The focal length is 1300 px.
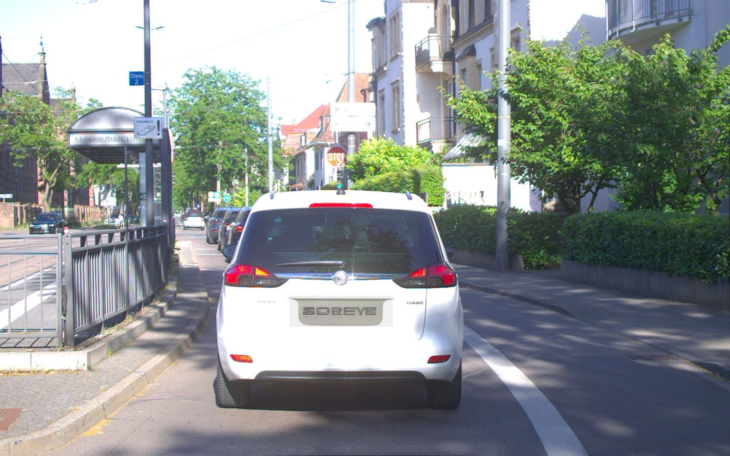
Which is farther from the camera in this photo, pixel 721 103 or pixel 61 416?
pixel 721 103

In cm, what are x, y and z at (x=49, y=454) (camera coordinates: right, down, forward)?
(-189, 139, 788)

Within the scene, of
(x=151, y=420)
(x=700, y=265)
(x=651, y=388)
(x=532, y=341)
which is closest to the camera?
(x=151, y=420)

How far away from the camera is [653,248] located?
20248 millimetres

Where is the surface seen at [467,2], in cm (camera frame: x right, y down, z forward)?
(461, -966, 5744)

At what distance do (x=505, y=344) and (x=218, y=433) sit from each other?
6.27m

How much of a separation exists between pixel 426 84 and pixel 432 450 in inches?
2074

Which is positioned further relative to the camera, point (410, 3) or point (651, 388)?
point (410, 3)

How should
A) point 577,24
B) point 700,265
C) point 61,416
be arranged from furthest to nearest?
point 577,24 → point 700,265 → point 61,416

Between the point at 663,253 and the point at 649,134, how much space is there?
3.71 meters

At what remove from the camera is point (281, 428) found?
9074 mm

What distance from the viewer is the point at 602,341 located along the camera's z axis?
49.2 feet

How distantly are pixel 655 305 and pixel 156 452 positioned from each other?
39.2 feet

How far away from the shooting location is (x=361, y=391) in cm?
969

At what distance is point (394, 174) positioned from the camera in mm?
44358

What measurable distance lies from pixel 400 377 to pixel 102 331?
4.30 meters

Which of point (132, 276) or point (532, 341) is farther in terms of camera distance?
point (532, 341)

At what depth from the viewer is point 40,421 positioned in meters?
8.57

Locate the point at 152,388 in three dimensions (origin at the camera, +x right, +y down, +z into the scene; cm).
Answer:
(-172, 135, 1069)

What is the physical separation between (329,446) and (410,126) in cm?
5451

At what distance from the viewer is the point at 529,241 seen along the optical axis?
27.7 m

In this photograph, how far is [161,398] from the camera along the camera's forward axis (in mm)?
10312

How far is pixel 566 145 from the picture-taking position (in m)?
28.3
